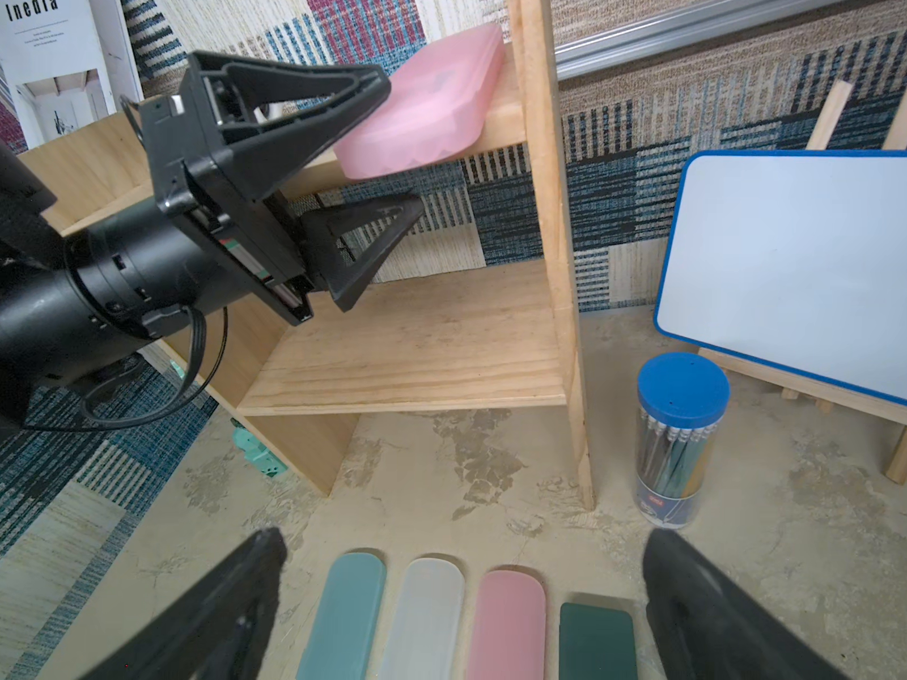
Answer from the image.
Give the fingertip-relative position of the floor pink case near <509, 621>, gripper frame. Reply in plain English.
Head 4.9 centimeters right, 35.7 centimeters down and 18.1 centimeters forward.

